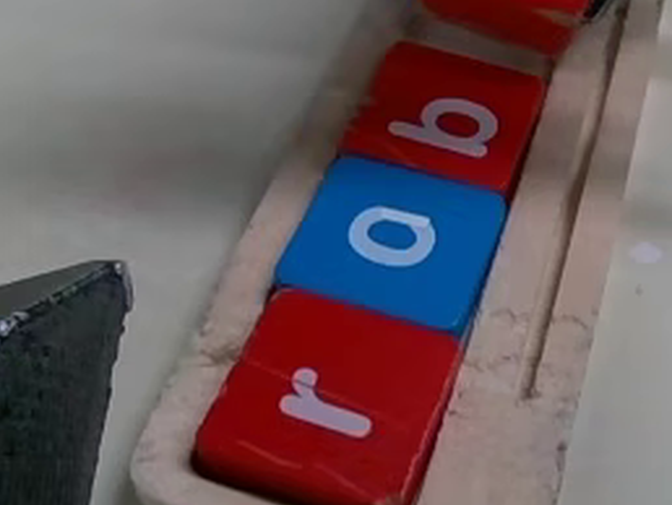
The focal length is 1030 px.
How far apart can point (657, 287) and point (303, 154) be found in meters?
0.069

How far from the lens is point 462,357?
16.0 centimetres

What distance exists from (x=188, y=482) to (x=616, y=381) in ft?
0.226

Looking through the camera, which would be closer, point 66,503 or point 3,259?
point 66,503

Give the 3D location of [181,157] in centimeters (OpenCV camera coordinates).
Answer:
(-2.9, -1.8, 19.9)

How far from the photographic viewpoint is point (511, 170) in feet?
0.606

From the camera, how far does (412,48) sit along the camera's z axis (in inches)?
8.14

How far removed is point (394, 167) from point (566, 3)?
0.148 ft

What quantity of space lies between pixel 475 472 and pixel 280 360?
0.110 ft

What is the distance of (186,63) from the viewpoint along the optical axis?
0.709 ft

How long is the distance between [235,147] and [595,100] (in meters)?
0.072

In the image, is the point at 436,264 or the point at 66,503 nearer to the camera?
the point at 66,503

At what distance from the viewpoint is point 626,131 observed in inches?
7.81

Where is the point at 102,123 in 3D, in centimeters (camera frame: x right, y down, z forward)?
(-4.6, -2.5, 20.4)

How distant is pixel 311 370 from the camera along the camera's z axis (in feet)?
0.512

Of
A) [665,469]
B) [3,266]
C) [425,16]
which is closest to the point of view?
[665,469]

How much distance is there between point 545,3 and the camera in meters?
0.188

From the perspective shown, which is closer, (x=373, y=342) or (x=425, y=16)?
(x=373, y=342)

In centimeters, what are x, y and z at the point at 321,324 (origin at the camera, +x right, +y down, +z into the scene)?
(-0.2, 1.1, 16.2)

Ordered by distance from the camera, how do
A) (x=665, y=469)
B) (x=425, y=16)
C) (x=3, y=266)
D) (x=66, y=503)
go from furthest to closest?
(x=425, y=16) > (x=3, y=266) > (x=665, y=469) > (x=66, y=503)

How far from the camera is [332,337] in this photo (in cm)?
16.0

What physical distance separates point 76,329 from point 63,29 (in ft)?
0.480

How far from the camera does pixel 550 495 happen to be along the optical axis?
0.147 meters
